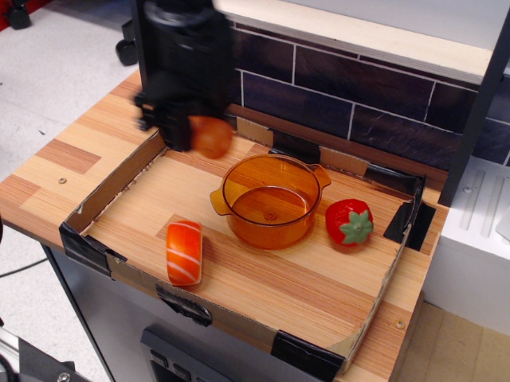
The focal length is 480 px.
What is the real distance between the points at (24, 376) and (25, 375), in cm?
0.1
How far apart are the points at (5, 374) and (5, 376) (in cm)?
0.1
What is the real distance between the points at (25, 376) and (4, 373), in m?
0.01
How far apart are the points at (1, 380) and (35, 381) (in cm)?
1.9
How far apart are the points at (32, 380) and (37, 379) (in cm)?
0.3
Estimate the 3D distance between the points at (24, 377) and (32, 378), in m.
0.004
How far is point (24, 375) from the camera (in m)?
0.26
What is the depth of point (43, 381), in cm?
25.5
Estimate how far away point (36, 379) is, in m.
0.26
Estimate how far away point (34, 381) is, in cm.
25.5
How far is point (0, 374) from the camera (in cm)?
25.9
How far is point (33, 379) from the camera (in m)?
0.26
